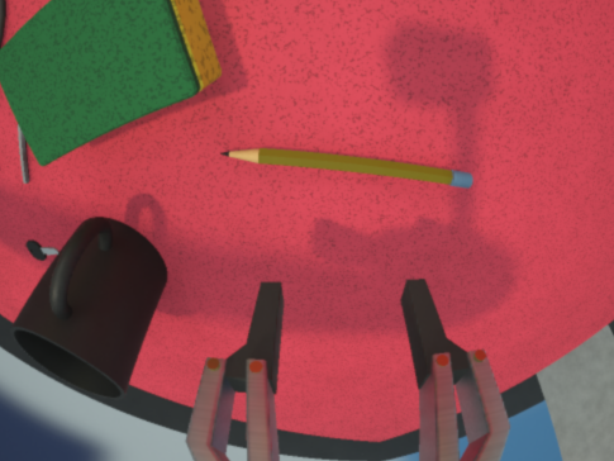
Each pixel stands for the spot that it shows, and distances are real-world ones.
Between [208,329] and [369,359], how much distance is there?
0.536 ft

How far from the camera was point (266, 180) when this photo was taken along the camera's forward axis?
0.170 meters

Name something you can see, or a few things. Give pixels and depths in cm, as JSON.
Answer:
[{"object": "sponge", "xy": [104, 62], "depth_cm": 9.3}, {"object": "mug", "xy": [98, 308], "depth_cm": 14.6}, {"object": "pencil", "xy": [353, 165], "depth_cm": 15.3}, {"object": "key", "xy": [39, 250], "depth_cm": 21.2}]

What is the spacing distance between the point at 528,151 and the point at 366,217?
4.30 inches

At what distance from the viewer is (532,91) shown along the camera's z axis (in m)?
0.125

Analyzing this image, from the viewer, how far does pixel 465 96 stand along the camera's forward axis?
0.437 feet

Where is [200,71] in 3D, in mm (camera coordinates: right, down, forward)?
(-42, -62, 107)

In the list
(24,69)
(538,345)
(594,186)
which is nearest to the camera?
(24,69)

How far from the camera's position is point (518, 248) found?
0.197m

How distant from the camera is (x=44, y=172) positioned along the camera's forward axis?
16.5 centimetres

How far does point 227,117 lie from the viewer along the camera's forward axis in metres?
0.146

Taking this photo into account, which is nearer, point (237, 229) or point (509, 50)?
point (509, 50)

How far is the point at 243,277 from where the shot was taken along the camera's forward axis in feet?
0.728

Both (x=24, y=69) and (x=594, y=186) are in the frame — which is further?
(x=594, y=186)

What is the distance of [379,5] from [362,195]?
0.102 meters

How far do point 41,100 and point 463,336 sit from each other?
37.2cm

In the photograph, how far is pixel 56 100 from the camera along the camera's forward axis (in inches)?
3.94

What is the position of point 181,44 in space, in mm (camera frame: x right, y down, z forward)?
(-45, -67, 92)
